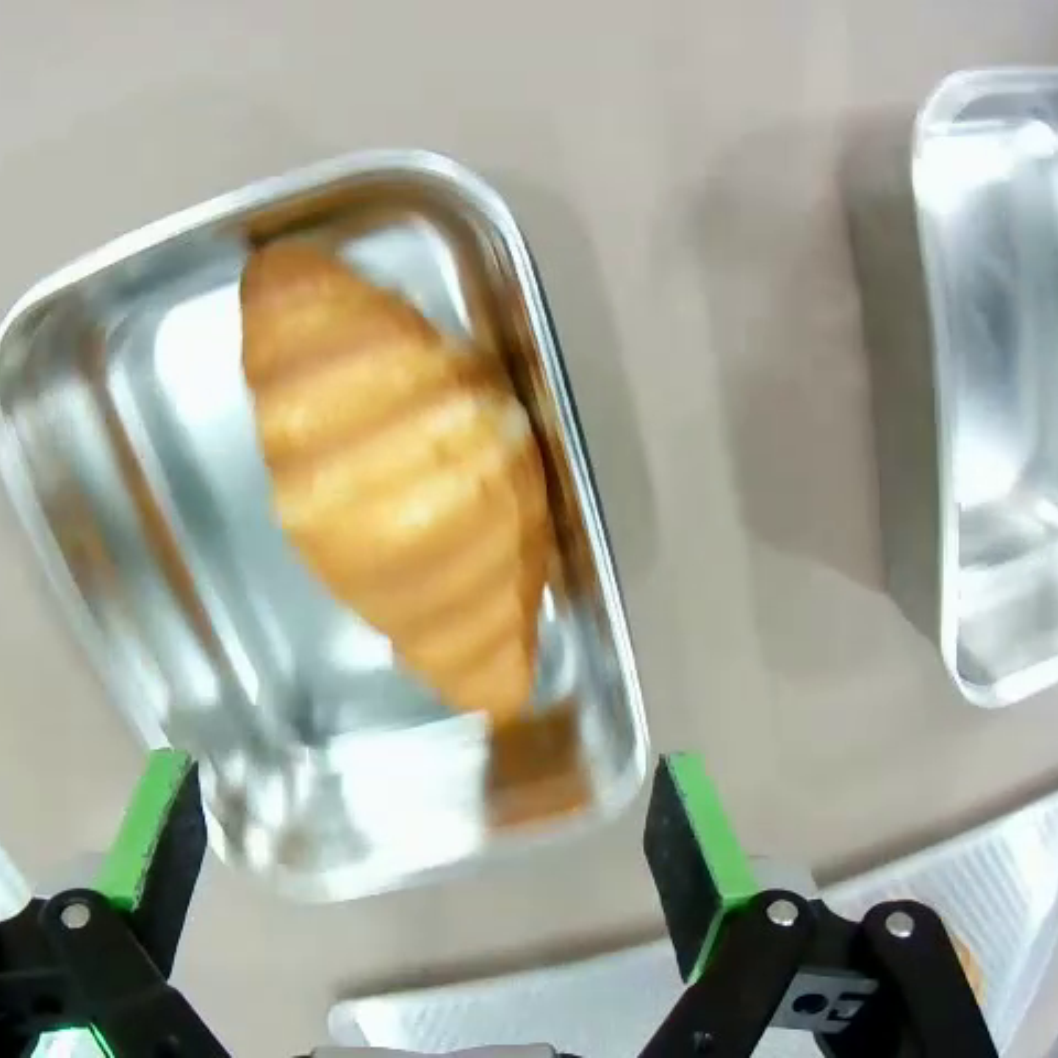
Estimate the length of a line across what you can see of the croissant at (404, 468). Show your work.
Actual size: about 12.4 cm
Edge pixels: (360, 276), (459, 708)
Apparent size = sqrt((459 - 360)^2 + (708 - 276)^2) = 443 px
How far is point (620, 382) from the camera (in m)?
0.222
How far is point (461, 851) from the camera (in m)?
0.217
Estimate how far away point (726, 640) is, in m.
0.255
